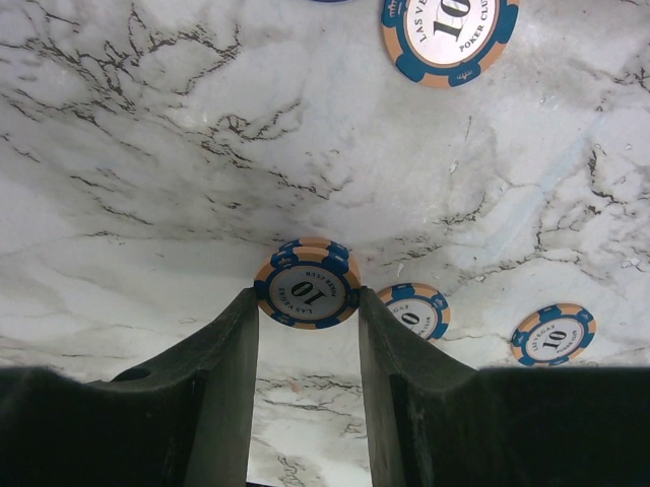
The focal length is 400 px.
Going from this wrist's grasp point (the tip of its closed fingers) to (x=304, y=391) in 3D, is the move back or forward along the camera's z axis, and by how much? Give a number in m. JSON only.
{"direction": "forward", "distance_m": 0.052}

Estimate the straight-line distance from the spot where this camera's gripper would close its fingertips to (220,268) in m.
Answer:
0.04

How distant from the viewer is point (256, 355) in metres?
0.12

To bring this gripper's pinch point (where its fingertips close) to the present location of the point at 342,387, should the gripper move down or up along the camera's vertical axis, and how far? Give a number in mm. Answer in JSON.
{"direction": "down", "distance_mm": 52}

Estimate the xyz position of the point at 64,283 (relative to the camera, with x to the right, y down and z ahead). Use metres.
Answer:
(-0.104, 0.015, 0.156)

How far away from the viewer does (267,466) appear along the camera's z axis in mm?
234

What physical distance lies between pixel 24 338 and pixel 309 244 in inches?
5.16

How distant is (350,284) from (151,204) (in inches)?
3.07

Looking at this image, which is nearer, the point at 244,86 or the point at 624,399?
the point at 624,399

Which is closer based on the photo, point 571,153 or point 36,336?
point 571,153

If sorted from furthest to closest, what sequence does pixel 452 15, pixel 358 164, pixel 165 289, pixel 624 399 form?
pixel 165 289 → pixel 358 164 → pixel 452 15 → pixel 624 399

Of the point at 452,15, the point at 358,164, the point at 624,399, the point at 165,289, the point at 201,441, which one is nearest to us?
the point at 624,399

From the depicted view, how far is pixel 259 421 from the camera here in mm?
211

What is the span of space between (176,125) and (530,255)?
14.6 centimetres

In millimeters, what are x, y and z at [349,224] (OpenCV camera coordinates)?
(8, -8, 152)

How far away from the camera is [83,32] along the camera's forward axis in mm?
112

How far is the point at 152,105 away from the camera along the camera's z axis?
124 mm

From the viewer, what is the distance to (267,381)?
0.20m

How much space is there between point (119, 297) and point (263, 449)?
0.12 m

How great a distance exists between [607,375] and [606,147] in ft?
0.47

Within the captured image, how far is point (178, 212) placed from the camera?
5.66 inches

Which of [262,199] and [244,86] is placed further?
[262,199]

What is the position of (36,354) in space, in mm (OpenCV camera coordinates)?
(-129, 48, 175)

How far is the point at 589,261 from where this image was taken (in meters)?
0.17

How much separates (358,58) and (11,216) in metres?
0.13

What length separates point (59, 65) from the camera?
116 mm

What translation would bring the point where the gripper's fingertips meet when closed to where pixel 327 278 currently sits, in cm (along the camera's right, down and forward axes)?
(0.6, -0.7, 0.1)
